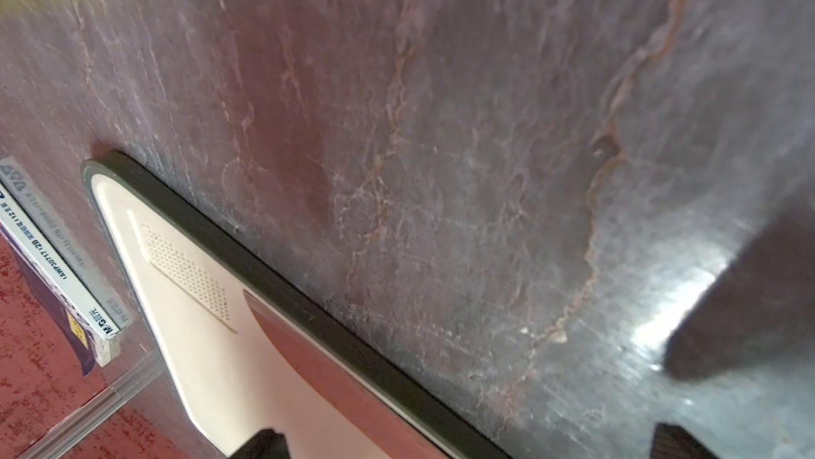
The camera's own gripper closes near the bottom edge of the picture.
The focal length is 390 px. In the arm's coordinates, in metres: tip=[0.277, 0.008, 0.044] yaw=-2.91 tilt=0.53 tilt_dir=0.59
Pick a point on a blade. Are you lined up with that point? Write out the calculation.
Blade: at (346, 382)
Spot straight below the gripper: (525, 340)
Offset right in the image ~ -0.074 m
Offset up in the image ~ -0.058 m
Image right, in the arm's axes = (cos(yaw), sin(yaw)) = (cos(-2.91), sin(-2.91)) = (-0.973, -0.230)
Image up, in the arm's axes = (-sin(yaw), cos(yaw)) = (0.230, -0.973)
Move = offset right * image right + offset up * image up = -0.074 * (-0.973, -0.230) + (-0.058) * (0.230, -0.973) = (0.059, 0.073) m
Goal = tip + move = (0.277, 0.008) + (0.059, 0.073) = (0.336, 0.081) m
Distance to move = sqrt(0.059**2 + 0.073**2) = 0.094 m
Lined up (within 0.02 m)? 0.094 >= 0.02, so no
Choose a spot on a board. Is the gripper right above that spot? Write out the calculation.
Board: at (200, 347)
Spot straight below the gripper: (525, 340)
Offset right in the image ~ -0.225 m
Offset up in the image ~ -0.130 m
Image right, in the arm's axes = (cos(yaw), sin(yaw)) = (cos(-2.91), sin(-2.91)) = (-0.973, -0.230)
Image up, in the arm's axes = (-sin(yaw), cos(yaw)) = (0.230, -0.973)
Move = offset right * image right + offset up * image up = -0.225 * (-0.973, -0.230) + (-0.130) * (0.230, -0.973) = (0.189, 0.178) m
Goal = tip + move = (0.277, 0.008) + (0.189, 0.178) = (0.466, 0.186) m
Distance to move = sqrt(0.189**2 + 0.178**2) = 0.260 m
Lined up (within 0.02 m)? 0.260 >= 0.02, so no
